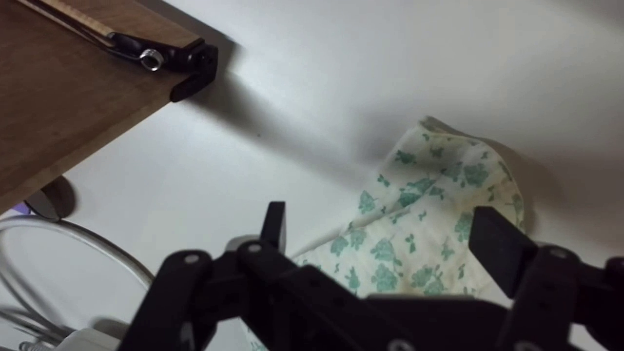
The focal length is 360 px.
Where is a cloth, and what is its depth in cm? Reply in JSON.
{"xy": [399, 252], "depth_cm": 19.5}
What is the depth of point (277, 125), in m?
0.239
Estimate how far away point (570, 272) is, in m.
0.106
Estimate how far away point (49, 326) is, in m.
0.350
